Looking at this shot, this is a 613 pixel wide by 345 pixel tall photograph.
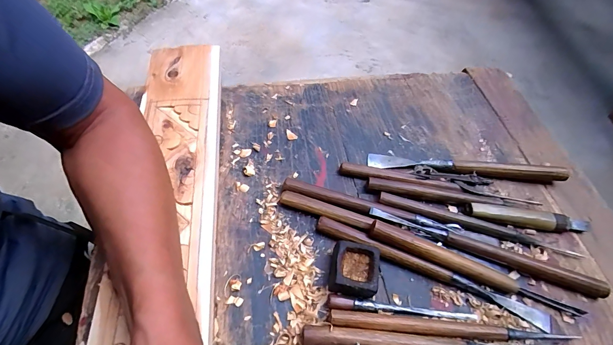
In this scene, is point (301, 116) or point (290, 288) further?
point (301, 116)

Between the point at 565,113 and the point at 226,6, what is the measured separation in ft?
5.00

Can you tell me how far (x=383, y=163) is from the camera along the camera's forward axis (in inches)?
16.31

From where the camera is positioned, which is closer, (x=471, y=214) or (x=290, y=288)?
(x=290, y=288)

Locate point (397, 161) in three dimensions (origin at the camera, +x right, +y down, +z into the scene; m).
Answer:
(0.120, -0.015, 0.414)

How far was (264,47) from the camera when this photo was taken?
1315mm

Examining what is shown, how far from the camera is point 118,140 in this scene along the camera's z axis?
0.920 feet

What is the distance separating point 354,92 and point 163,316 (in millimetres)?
395

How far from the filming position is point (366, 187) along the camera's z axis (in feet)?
1.28

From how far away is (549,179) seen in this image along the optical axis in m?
0.40

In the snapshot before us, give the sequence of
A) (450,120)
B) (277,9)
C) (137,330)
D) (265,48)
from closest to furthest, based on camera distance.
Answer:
(137,330), (450,120), (265,48), (277,9)

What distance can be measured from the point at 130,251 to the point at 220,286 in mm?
106

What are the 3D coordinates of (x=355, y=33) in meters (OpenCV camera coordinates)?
(0.221, -0.633, 1.425)

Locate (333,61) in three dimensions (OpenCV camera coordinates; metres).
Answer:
(0.112, -0.461, 1.307)

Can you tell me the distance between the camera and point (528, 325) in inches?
12.25

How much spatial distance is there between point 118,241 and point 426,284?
11.65 inches

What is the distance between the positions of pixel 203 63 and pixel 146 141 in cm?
20.2

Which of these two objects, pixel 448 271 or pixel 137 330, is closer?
pixel 137 330

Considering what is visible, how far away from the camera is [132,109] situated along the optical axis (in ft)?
1.04

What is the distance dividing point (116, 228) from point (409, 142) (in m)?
0.36

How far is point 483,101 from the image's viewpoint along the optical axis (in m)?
0.49

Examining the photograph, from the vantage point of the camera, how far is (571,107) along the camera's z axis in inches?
47.56

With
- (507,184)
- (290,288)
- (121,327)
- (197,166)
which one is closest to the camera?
(121,327)
